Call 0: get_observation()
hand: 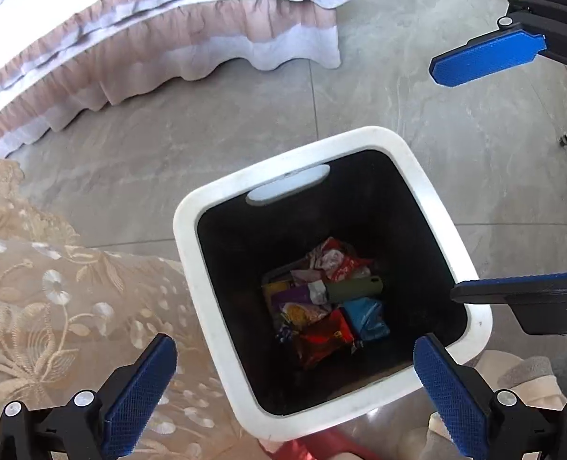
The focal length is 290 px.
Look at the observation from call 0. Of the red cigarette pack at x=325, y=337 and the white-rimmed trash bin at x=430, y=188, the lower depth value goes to the white-rimmed trash bin.
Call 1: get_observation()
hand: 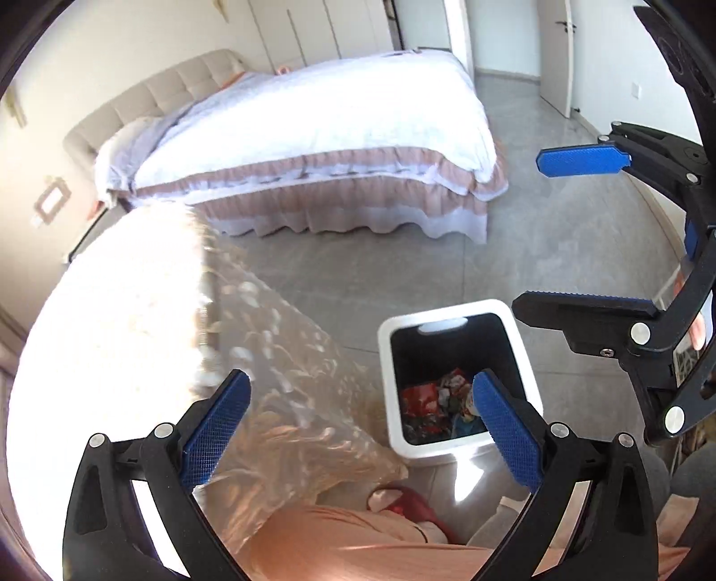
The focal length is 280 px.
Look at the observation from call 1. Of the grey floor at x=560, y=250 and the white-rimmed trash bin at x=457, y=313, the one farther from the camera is the grey floor.
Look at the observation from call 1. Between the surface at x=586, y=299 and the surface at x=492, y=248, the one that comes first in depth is the surface at x=586, y=299.
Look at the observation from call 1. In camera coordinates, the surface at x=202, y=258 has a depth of 18.9 centimetres.
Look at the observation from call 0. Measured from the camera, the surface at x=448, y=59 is 10.0 centimetres away.
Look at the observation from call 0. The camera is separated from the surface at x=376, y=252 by 40.1 centimetres.
